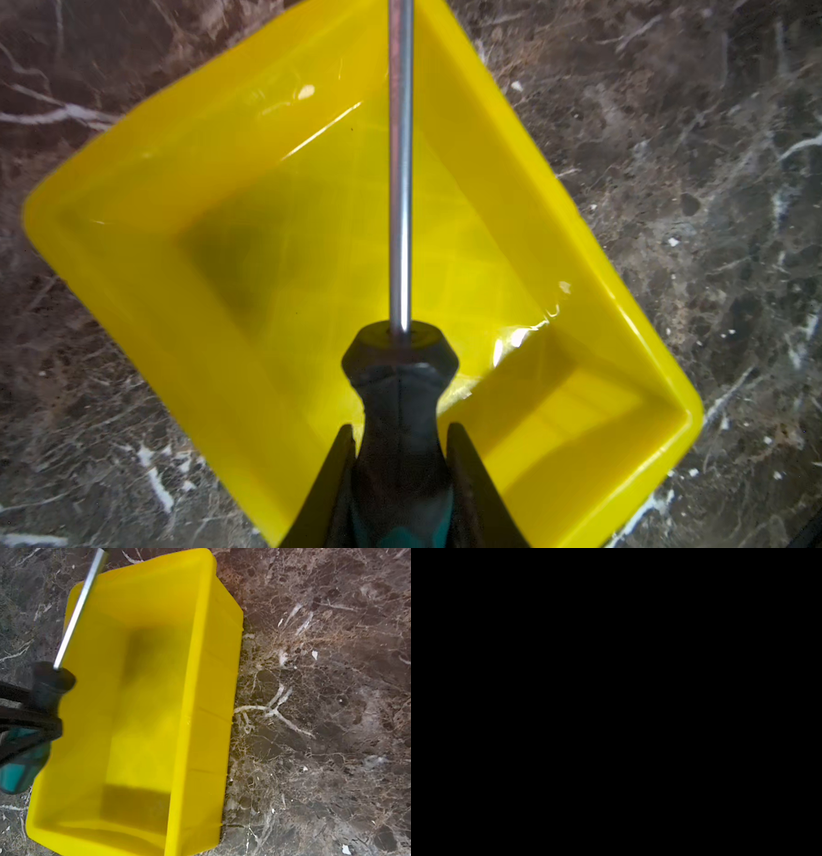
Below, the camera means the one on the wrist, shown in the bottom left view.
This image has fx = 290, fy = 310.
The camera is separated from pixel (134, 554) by 436 millimeters.
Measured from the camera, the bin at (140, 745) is 328 millimeters away.
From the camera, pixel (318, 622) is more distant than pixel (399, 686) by 53 millimeters.
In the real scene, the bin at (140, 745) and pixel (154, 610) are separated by 130 millimeters, point to point.
